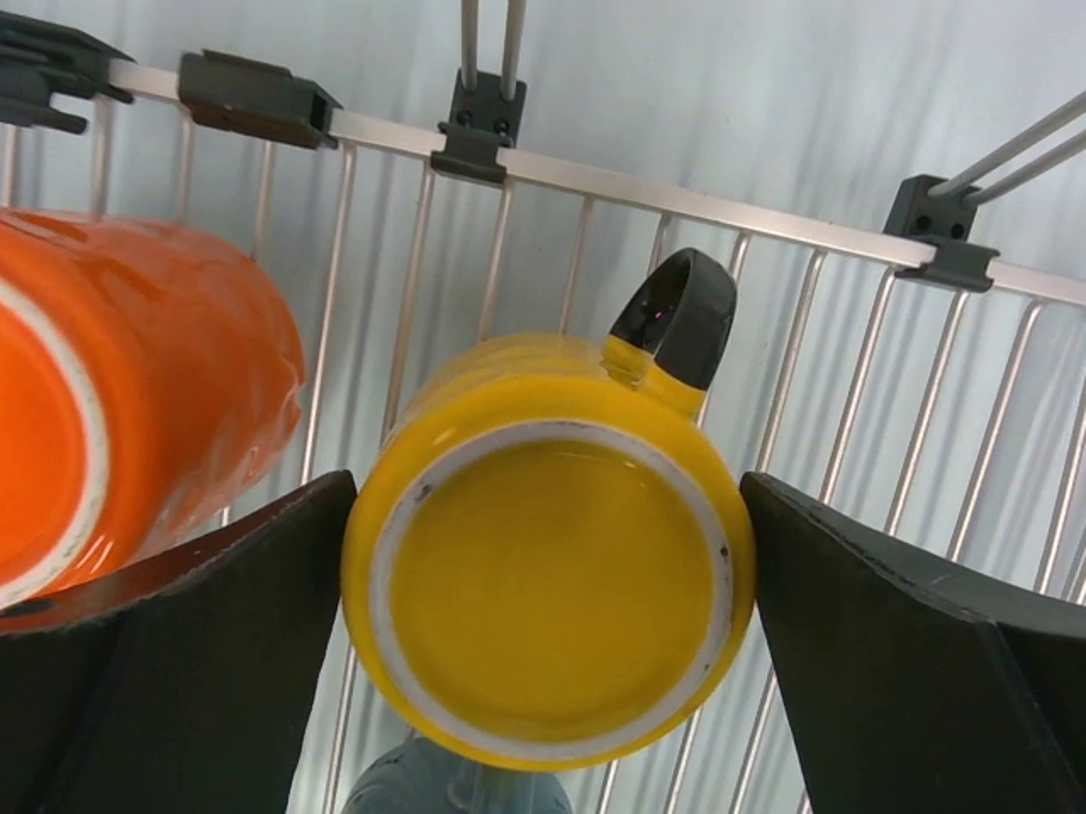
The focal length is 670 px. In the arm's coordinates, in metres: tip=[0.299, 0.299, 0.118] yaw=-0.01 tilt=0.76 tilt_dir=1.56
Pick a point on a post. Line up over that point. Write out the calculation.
Post: at (513, 51)
Spot straight below the gripper: (545, 485)
Offset right in the picture ≈ -0.007 m
Offset up in the picture ≈ 0.100 m
Picture right, in the arm's axes = (cos(yaw), sin(yaw)) = (cos(-0.01), sin(-0.01)) = (1.000, -0.010)
Picture up, in the arm's axes = (-sin(yaw), cos(yaw)) = (0.010, 1.000)
Move = offset right · picture right + offset up · picture up = -0.007 · (1.000, -0.010) + 0.100 · (0.010, 1.000) = (-0.006, 0.100) m
Target = tip + move = (0.299, 0.299) + (-0.006, 0.100) = (0.293, 0.399) m
Distance to move = √((-0.006)² + 0.100²) = 0.100 m
Lined up to begin with (within 0.02 m)? 0.100 ≥ 0.02, so no
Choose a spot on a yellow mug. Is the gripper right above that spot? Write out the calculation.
Yellow mug: at (552, 587)
Spot straight below the gripper: (545, 485)
Offset right in the picture ≈ 0.001 m
Offset up in the picture ≈ -0.014 m
Picture right, in the arm's axes = (cos(yaw), sin(yaw)) = (cos(-0.01), sin(-0.01)) = (1.000, -0.010)
Picture up, in the arm's axes = (-sin(yaw), cos(yaw)) = (0.010, 1.000)
Move = offset right · picture right + offset up · picture up = 0.001 · (1.000, -0.010) + (-0.014) · (0.010, 1.000) = (0.001, -0.014) m
Target = tip + move = (0.299, 0.299) + (0.001, -0.014) = (0.300, 0.285) m
Distance to move = √(0.001² + (-0.014)²) = 0.014 m
Lined up (within 0.02 m)? 0.014 < 0.02, so yes
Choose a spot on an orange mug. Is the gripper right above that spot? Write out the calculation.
Orange mug: at (119, 390)
Spot straight below the gripper: (545, 485)
Offset right in the picture ≈ -0.077 m
Offset up in the picture ≈ 0.025 m
Picture right, in the arm's axes = (cos(yaw), sin(yaw)) = (cos(-0.01), sin(-0.01)) = (1.000, -0.010)
Picture up, in the arm's axes = (-sin(yaw), cos(yaw)) = (0.010, 1.000)
Move = offset right · picture right + offset up · picture up = -0.077 · (1.000, -0.010) + 0.025 · (0.010, 1.000) = (-0.077, 0.026) m
Target = tip + move = (0.299, 0.299) + (-0.077, 0.026) = (0.222, 0.325) m
Distance to move = √((-0.077)² + 0.026²) = 0.081 m
Lined up (within 0.02 m)? 0.081 ≥ 0.02, so no
